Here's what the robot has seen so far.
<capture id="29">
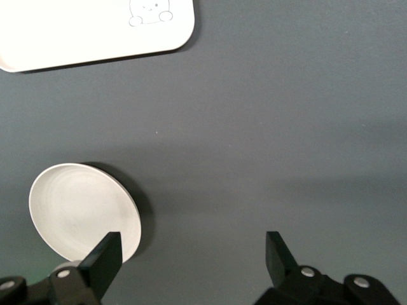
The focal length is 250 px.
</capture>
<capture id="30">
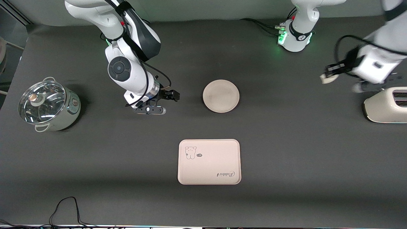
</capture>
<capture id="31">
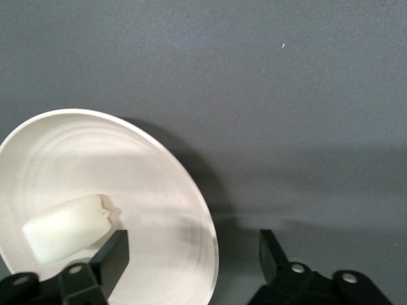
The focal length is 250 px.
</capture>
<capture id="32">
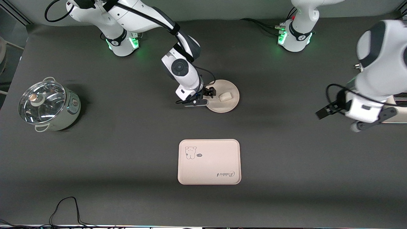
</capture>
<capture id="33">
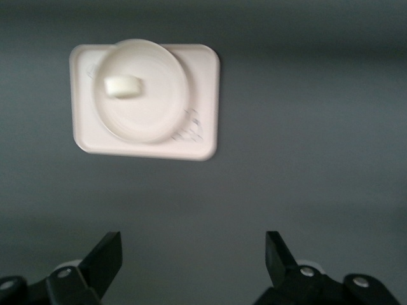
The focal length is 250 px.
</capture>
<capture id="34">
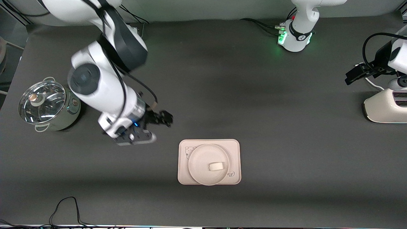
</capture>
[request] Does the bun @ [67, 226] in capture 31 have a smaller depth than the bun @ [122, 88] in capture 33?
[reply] Yes
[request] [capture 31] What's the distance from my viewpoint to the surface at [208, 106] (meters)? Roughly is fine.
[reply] 0.17 m
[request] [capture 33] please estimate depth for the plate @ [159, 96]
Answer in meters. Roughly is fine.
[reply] 0.50 m
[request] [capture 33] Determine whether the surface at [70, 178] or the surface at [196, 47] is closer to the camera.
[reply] The surface at [196, 47]
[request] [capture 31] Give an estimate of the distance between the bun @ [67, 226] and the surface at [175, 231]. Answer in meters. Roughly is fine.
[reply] 0.08 m
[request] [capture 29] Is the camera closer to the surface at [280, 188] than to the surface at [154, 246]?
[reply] Yes
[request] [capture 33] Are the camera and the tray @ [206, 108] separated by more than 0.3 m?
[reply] Yes
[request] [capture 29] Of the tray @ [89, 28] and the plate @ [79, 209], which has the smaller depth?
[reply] The tray
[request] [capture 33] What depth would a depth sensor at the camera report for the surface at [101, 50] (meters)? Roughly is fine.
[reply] 0.50 m
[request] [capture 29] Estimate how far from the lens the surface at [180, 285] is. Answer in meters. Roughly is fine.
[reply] 0.45 m
